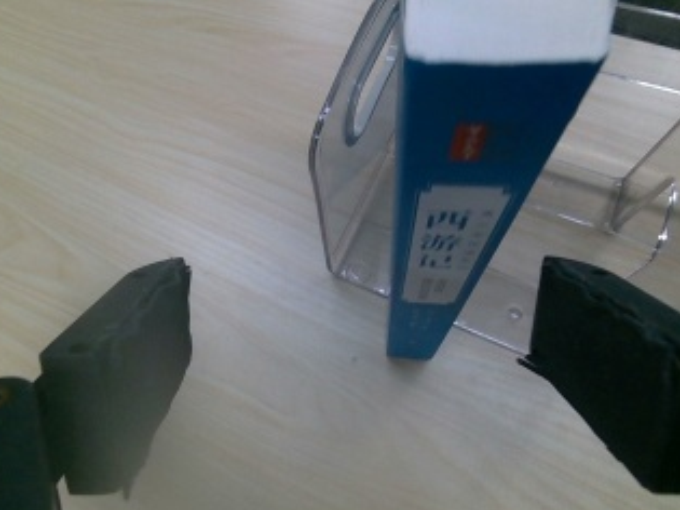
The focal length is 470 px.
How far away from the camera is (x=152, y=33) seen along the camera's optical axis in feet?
1.376

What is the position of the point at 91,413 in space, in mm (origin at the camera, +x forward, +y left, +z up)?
(64, 35, -22)

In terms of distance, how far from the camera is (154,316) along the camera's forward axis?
7.9 centimetres

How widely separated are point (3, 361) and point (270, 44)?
322 mm

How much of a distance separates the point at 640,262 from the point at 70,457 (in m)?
0.333

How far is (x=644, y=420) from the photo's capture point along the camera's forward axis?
0.233 ft

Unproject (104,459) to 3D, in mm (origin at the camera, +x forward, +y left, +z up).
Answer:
(66, 34, -30)

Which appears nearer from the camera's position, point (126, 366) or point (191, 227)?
point (126, 366)

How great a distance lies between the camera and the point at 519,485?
0.859 feet

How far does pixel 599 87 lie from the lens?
1.180 feet

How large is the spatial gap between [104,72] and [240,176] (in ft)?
0.578

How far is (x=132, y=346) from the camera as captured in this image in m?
0.071

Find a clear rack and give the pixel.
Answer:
(555, 182)

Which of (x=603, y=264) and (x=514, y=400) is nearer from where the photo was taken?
(x=514, y=400)

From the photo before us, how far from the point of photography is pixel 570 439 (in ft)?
0.881

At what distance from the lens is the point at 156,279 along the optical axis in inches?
3.33

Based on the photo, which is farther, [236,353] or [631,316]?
[236,353]

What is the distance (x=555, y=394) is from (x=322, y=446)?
0.140m
